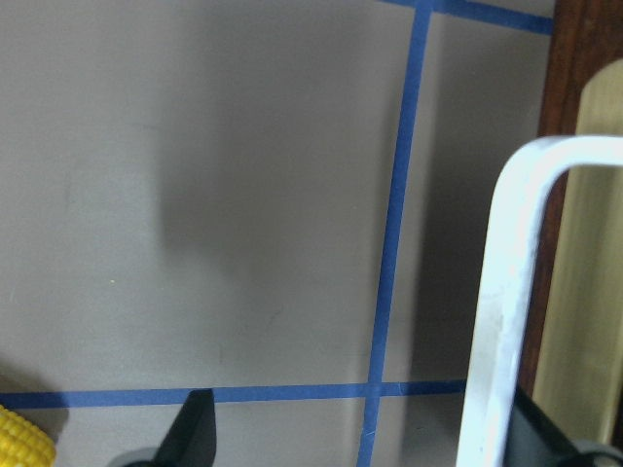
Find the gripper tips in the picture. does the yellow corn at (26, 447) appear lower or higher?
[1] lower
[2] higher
[1]
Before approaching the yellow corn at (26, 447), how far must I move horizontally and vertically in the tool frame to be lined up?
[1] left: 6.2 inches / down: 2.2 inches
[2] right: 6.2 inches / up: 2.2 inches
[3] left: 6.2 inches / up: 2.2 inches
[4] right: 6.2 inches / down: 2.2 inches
[1]
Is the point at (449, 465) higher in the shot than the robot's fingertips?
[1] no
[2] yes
[1]
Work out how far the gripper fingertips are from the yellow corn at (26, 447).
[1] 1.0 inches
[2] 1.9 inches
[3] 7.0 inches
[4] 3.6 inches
[3]
